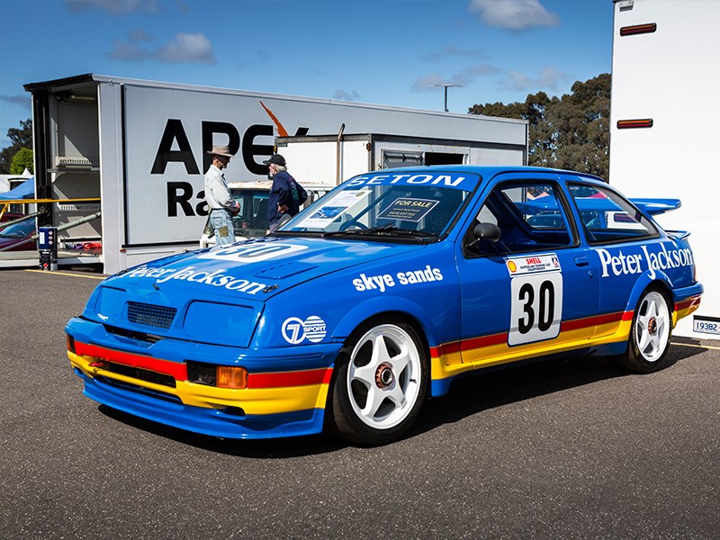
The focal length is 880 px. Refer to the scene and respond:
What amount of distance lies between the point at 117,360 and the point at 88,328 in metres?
0.33

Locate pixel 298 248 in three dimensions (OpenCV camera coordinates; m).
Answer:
(-0.35, -0.12, 5.02)

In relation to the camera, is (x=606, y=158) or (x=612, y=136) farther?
(x=606, y=158)

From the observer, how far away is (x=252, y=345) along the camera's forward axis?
4.05m

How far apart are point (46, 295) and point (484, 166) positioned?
7.27m

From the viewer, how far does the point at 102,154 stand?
516 inches

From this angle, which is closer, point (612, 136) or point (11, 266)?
point (612, 136)

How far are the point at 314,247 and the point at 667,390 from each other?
2663 millimetres

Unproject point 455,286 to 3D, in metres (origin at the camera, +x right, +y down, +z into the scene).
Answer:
(0.53, 0.09, 4.86)

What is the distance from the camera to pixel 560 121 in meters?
62.9

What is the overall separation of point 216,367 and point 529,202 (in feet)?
9.64

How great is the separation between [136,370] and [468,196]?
2206 mm

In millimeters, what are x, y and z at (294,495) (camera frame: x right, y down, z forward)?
(-280, 967, 3795)

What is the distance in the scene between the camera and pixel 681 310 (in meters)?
6.67

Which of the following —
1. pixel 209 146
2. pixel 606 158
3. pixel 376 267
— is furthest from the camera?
pixel 606 158

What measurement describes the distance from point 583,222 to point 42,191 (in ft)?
37.5

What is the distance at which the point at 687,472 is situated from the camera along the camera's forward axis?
4219mm

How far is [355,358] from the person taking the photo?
176 inches

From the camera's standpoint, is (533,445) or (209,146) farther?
(209,146)

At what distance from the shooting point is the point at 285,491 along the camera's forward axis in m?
3.84

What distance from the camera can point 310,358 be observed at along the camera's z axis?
4172 millimetres

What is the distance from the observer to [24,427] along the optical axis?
4.84m

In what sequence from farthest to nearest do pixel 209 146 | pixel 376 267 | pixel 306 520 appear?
pixel 209 146 → pixel 376 267 → pixel 306 520
